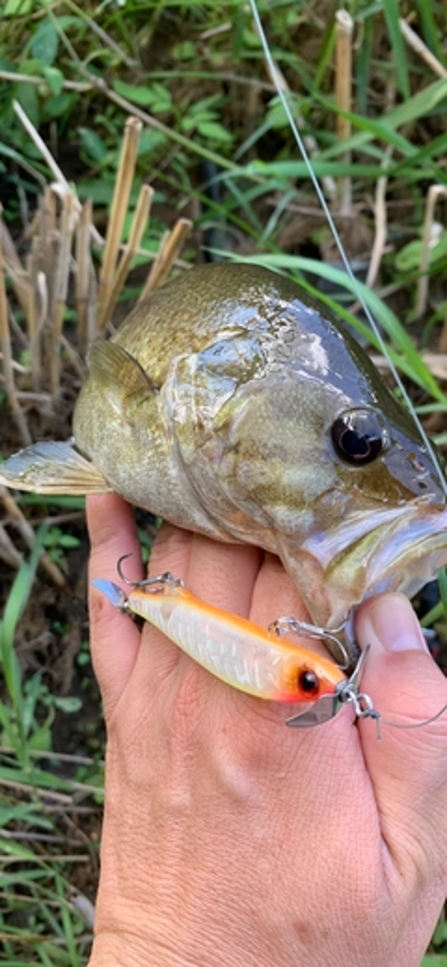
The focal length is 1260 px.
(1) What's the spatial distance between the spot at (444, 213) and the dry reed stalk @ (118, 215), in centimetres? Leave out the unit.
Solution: 15.6
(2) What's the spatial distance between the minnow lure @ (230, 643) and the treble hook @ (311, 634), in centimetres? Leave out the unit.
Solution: 2.0
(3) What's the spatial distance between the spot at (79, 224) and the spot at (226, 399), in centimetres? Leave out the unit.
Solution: 14.7
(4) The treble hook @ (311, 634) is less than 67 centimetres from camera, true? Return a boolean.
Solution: true
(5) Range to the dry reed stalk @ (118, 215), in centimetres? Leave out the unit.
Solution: 43.4
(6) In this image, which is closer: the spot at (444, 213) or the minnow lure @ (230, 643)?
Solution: minnow lure @ (230, 643)
